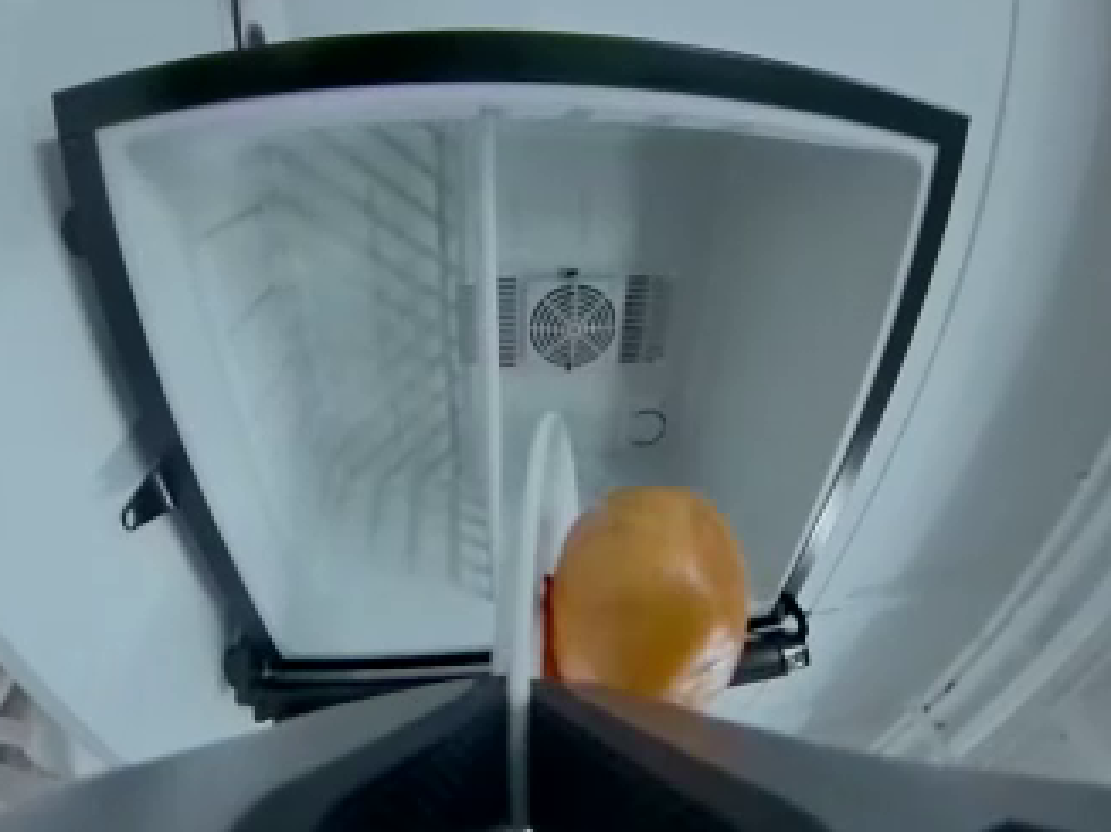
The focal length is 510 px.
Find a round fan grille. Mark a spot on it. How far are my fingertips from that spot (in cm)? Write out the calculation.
Where the fingertips would meet: pixel (559, 667), depth ≈ 11.0 cm
Round fan grille: pixel (575, 320), depth ≈ 45.9 cm
Ahead = object depth − fingertip depth = 45.9 − 11.0 = 34.9 cm
Right of the fingertips ≈ 3.9 cm
Down from the fingertips ≈ -15.5 cm
Distance = √(ahead² + right² + down²) = √(34.9² + 3.9² + (-15.5)²) = 38.4 cm
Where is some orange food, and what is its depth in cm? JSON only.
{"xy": [650, 572], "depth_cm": 13.7}
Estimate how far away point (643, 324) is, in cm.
48.1
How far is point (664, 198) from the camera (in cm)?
41.6
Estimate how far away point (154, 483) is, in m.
0.26
